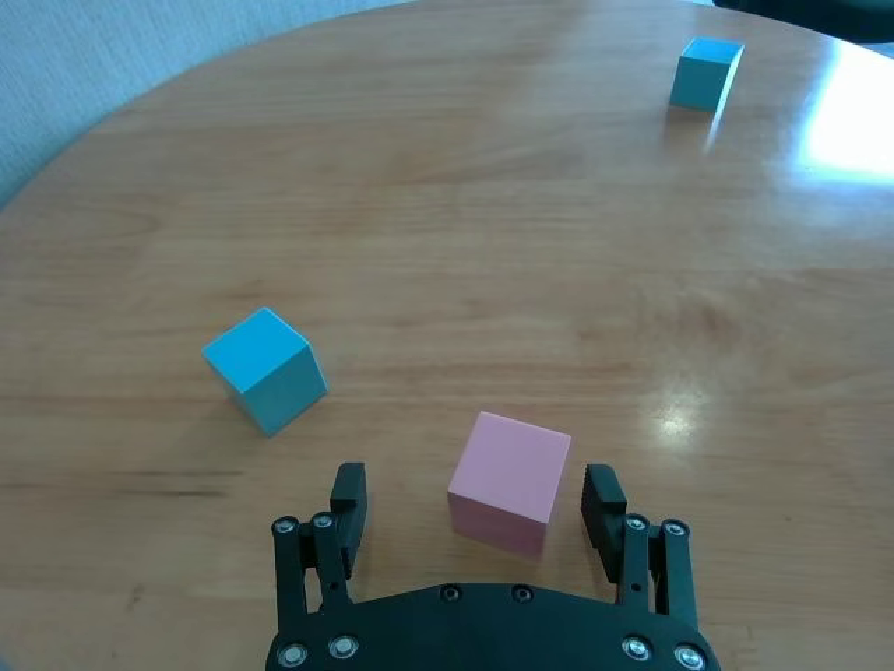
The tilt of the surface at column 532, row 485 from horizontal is 1°.
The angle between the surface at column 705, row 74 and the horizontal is 88°.
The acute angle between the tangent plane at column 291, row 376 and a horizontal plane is 90°.
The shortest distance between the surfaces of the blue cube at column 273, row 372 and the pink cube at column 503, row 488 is 2.7in.
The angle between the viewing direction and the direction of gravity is 41°.
